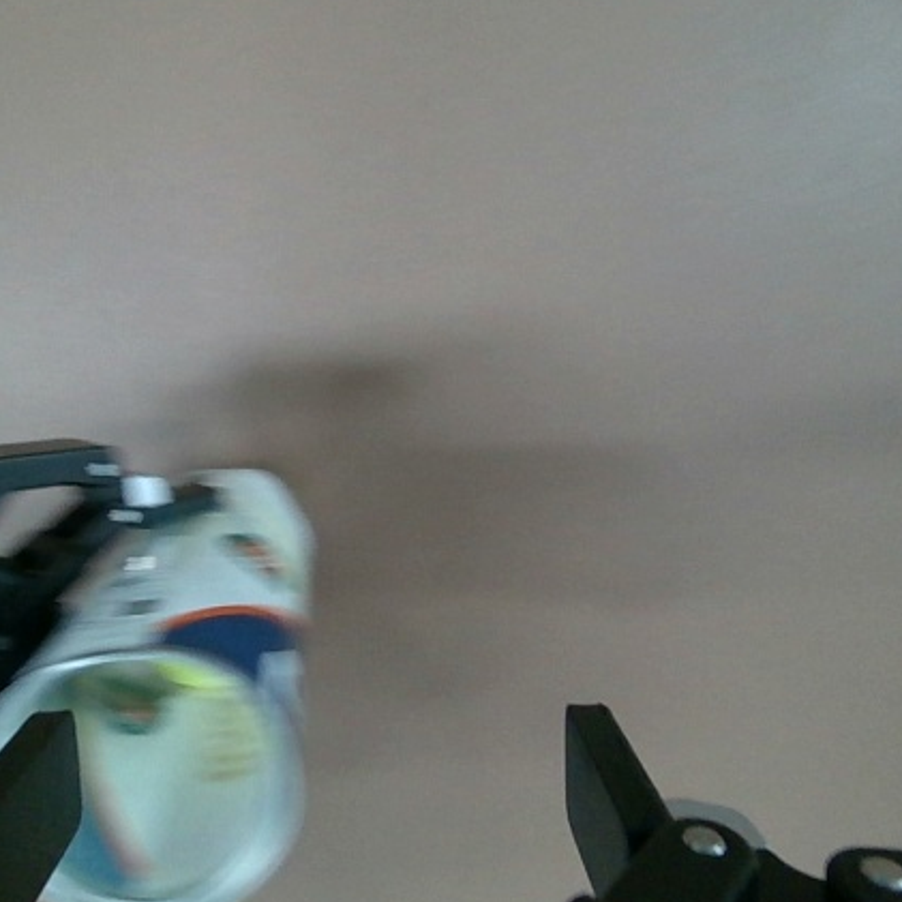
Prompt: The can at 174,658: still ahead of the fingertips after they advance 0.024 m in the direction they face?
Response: Yes

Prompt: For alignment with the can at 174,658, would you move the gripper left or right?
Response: Left

